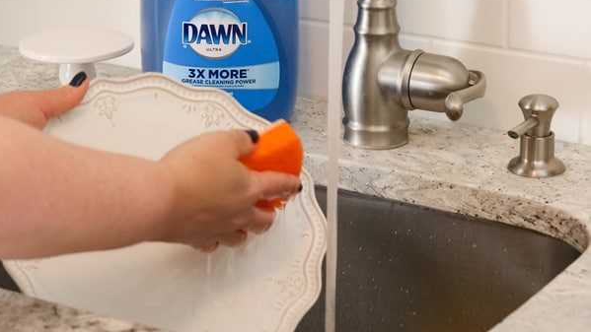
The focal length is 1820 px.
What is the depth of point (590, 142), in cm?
182.4
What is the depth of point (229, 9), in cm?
181.7
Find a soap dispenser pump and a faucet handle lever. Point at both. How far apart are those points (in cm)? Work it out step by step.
Soap dispenser pump: at (536, 139), depth ≈ 174.5 cm
Faucet handle lever: at (465, 95), depth ≈ 175.4 cm
Offset across the image ≈ 7.9 cm
Depth offset = 175.4 − 174.5 = 0.9 cm
Distance = √(offset across the image² + depth offset²) = √(7.9² + 0.9²) = 8.0 cm
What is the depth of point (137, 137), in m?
1.74
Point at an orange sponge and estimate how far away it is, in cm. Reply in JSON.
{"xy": [276, 156], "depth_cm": 152.4}
